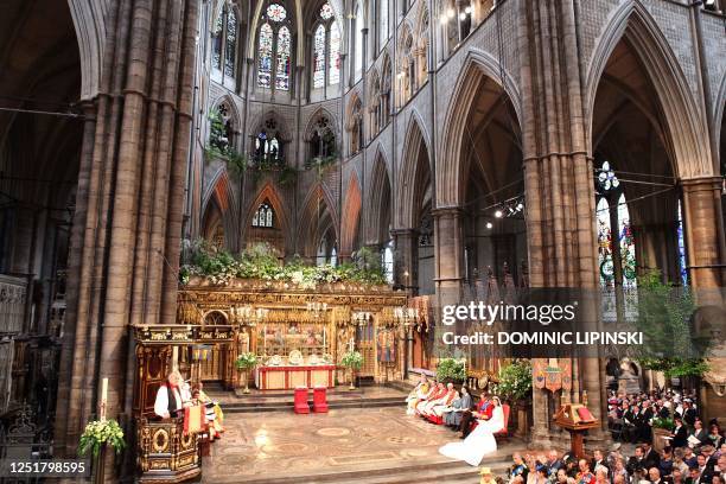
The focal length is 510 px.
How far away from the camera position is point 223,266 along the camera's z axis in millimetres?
16109

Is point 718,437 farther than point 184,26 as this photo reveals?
No

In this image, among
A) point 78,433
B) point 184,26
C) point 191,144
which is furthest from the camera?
point 191,144

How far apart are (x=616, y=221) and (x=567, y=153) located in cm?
1248

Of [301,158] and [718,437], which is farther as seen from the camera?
[301,158]

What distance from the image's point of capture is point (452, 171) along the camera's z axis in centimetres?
1761

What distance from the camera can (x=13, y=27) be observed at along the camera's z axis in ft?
44.9

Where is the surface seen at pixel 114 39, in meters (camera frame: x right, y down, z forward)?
(-4.81, -3.92, 9.82)

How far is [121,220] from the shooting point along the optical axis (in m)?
9.03

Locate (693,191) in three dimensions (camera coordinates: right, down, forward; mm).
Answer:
(9468, -1445, 14531)

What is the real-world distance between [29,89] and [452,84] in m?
13.1

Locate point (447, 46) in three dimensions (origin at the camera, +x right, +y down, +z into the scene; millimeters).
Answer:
(3008, -6921, 17984)

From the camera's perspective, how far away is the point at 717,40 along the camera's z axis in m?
15.3

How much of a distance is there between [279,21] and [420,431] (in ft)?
94.6

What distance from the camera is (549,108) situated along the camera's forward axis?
455 inches

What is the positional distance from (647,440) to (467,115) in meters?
10.6

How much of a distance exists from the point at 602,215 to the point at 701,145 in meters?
8.45

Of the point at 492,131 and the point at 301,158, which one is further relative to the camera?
the point at 301,158

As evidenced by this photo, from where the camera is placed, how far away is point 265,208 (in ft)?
105

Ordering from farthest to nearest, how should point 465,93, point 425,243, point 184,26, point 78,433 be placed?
point 425,243 → point 465,93 → point 184,26 → point 78,433

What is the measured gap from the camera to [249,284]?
16.3 meters

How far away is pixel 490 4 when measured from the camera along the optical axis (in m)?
15.9

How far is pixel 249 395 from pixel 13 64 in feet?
37.9
